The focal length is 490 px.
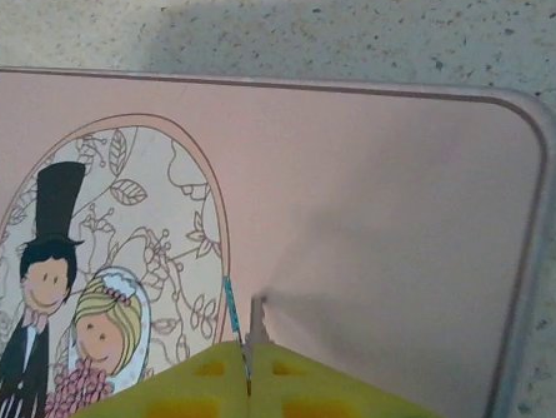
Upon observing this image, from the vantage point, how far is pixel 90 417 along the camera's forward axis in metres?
0.066

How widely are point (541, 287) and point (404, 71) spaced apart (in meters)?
0.102

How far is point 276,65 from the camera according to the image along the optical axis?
24.8 centimetres

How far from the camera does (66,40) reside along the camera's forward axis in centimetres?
34.4

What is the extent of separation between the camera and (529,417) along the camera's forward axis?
0.555 ft

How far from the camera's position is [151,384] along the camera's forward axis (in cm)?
7.5

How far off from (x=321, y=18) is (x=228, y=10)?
0.062 metres

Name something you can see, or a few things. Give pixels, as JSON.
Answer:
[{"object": "lid", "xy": [391, 208]}]

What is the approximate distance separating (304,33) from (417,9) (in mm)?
56

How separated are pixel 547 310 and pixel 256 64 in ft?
0.562

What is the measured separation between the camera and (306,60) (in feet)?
0.788

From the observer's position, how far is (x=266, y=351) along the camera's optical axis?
8.7 centimetres

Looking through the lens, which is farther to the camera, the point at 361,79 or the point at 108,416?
the point at 361,79

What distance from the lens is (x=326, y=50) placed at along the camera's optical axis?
0.236 metres

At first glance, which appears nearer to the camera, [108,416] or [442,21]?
[108,416]

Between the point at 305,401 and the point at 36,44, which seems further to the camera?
the point at 36,44

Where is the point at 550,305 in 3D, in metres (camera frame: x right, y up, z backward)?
(0.092, -0.033, -0.173)

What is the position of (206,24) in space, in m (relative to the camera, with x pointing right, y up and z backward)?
(-0.042, 0.108, -0.279)
